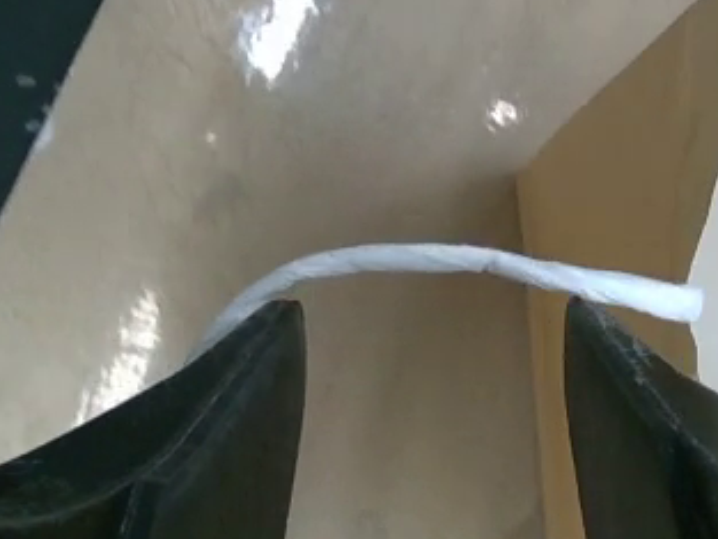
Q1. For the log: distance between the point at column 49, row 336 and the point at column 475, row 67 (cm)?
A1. 21.4 cm

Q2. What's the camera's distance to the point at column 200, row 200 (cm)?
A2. 36.4 cm

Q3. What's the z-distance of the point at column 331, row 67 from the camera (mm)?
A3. 382 mm

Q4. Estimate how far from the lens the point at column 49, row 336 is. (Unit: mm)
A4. 346 mm

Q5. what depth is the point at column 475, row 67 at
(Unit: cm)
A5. 40.9 cm

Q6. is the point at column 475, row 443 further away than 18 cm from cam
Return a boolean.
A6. True

